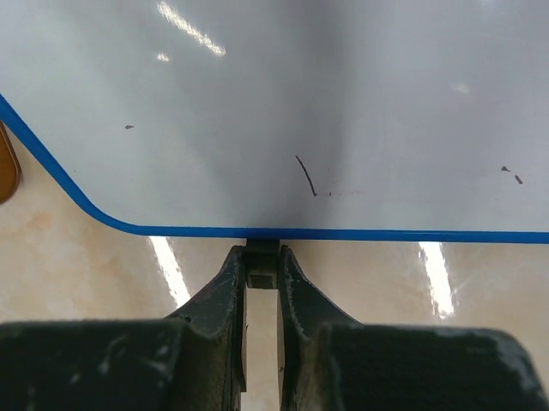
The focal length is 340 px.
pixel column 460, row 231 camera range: 5.2 inches
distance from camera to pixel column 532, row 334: 5.7 inches
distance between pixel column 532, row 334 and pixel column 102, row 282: 8.0 inches
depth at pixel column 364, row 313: 6.1 inches
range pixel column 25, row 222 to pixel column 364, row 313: 6.9 inches
